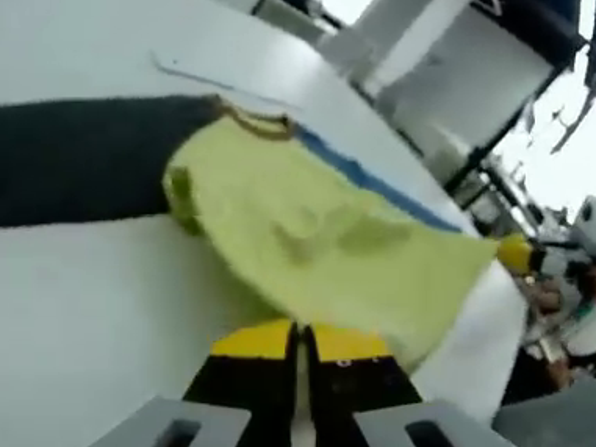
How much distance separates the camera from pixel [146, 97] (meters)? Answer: Roughly 0.308 m
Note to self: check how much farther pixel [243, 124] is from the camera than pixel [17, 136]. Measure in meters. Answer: Roughly 0.213 m
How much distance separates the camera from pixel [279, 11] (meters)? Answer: Roughly 2.265 m
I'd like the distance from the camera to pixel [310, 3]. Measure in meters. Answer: Roughly 2.482 m
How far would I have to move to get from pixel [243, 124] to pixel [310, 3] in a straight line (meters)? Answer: Roughly 2.774 m
